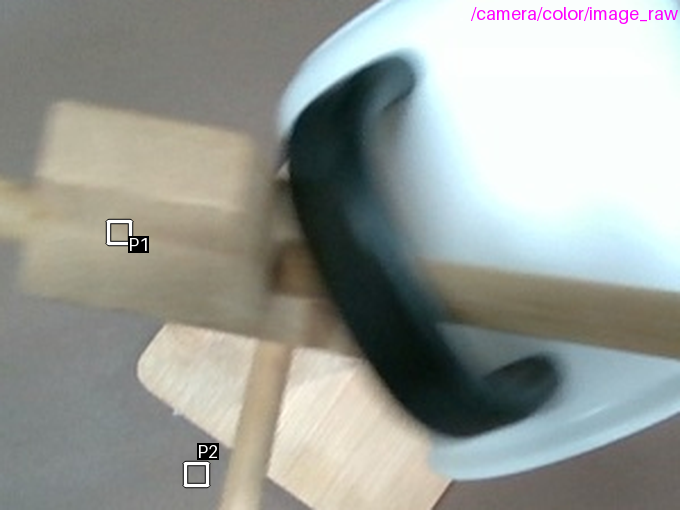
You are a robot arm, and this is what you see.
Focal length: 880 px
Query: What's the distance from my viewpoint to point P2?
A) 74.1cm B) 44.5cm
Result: B) 44.5cm
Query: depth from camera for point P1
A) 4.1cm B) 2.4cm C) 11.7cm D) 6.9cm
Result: C) 11.7cm
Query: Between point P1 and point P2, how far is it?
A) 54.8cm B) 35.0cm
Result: B) 35.0cm
